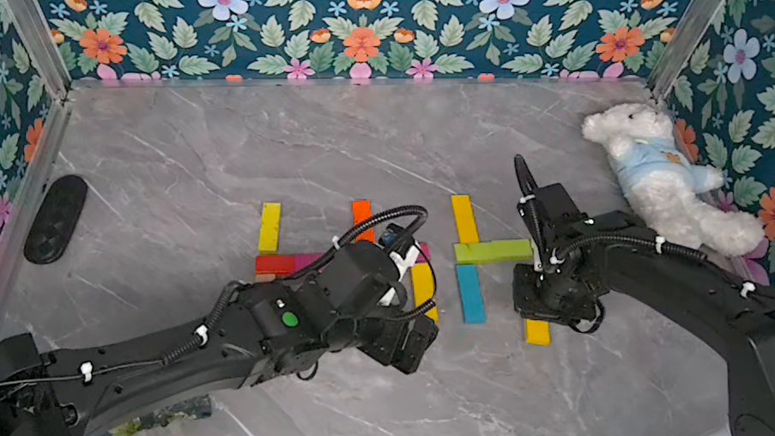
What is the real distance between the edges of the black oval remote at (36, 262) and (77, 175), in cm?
17.0
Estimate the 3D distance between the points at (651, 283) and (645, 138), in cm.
50.9
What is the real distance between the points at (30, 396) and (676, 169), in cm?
94.6
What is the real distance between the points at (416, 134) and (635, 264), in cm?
58.1
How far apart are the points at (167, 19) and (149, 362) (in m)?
0.79
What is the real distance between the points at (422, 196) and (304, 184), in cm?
20.3
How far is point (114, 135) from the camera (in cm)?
115.6
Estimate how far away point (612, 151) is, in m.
0.99
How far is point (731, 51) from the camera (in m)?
1.06
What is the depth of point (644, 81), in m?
1.25
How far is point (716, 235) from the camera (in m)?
0.94
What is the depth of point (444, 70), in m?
1.25
